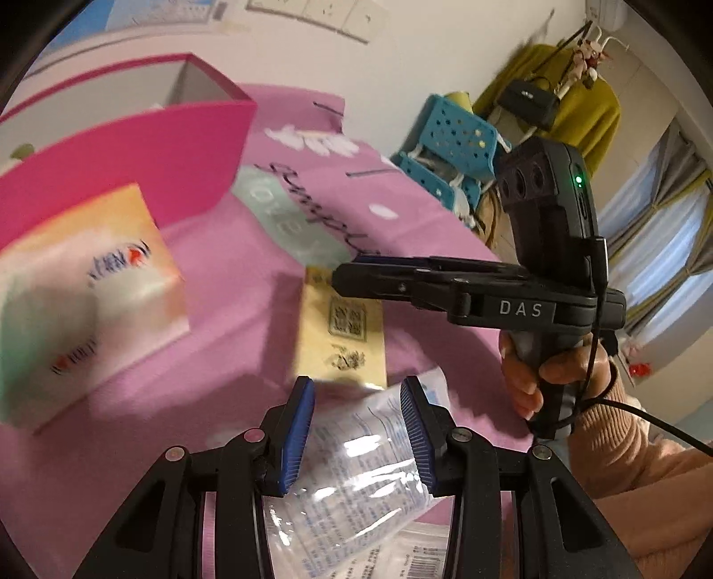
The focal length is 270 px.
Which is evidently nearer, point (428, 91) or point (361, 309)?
point (361, 309)

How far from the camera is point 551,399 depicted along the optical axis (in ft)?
0.502

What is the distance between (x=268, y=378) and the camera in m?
0.142

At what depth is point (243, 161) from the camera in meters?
0.242

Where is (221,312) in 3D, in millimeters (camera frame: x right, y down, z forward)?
(-81, 1, 149)

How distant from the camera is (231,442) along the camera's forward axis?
0.074 meters

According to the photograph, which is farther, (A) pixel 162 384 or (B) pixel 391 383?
(B) pixel 391 383

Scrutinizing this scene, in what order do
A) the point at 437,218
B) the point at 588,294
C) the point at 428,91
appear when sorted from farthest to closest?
the point at 428,91, the point at 437,218, the point at 588,294

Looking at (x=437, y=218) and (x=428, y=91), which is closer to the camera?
(x=437, y=218)

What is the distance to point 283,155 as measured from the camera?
11.12 inches

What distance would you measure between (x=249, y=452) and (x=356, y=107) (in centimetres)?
61.2

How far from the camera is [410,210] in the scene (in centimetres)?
32.1

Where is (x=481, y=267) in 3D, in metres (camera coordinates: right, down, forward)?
(0.088, -0.032, 0.177)

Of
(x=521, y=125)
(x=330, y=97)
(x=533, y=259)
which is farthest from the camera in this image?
(x=521, y=125)

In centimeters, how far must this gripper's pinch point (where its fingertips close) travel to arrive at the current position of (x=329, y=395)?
2.0

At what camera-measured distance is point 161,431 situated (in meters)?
0.099

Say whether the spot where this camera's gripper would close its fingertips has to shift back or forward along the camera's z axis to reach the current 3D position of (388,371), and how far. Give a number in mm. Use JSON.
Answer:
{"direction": "forward", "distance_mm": 49}

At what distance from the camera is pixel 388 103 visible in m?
0.501

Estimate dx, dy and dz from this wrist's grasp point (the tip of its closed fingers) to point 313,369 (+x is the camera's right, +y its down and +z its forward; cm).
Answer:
(-2.1, -0.6, 0.2)

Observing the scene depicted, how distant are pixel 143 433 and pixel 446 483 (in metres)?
0.133

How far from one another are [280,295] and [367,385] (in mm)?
82

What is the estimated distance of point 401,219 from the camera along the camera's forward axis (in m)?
0.299

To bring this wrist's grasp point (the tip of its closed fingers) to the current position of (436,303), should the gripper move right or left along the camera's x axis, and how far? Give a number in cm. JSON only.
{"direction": "right", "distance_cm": 3.7}

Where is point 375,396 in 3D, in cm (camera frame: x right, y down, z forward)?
(1.0, 4.4, 13.8)

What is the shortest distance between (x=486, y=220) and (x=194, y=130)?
1050mm

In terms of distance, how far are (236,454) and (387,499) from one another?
80 mm

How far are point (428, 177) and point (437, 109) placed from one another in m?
0.211
